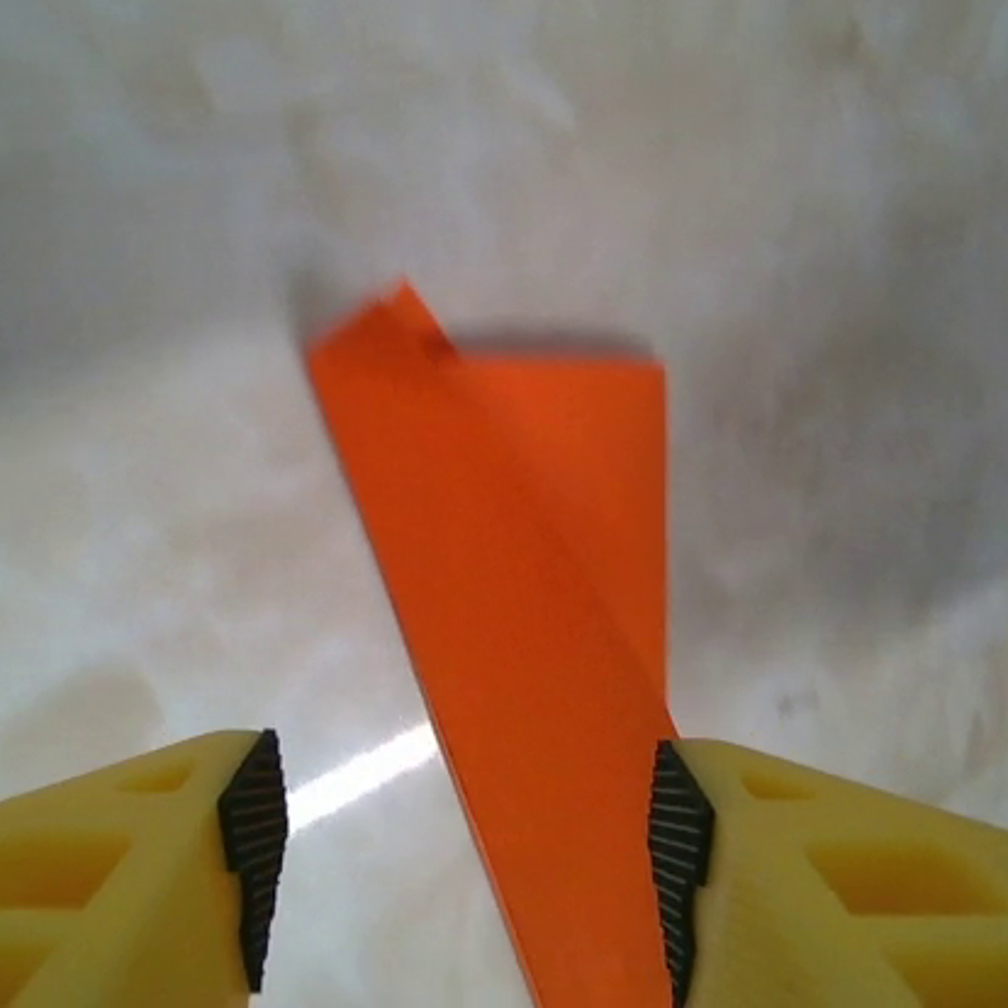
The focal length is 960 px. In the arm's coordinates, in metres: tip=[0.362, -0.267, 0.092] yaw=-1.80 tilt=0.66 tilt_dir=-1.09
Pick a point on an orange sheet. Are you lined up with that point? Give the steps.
Orange sheet: pixel (507, 473)
Where the gripper would land if lowered vertically: (235, 620)
Gap right in the picture ≈ 0.051 m
Gap up in the picture ≈ 0.022 m
Picture right, in the arm's axes = (cos(yaw), sin(yaw)) = (cos(-1.80), sin(-1.80)) = (-0.227, -0.974)
Picture up, in the arm's axes = (-sin(yaw), cos(yaw)) = (0.974, -0.227)
Move = gap right * picture right + gap up * picture up = 0.051 * (-0.227, -0.974) + 0.022 * (0.974, -0.227) = (0.010, -0.055) m
Target = tip + move = (0.362, -0.267) + (0.010, -0.055) = (0.372, -0.322) m
Distance to move = sqrt(0.010^2 + (-0.055)^2) = 0.056 m
Lined up (within 0.02 m)? 0.056 >= 0.02, so no
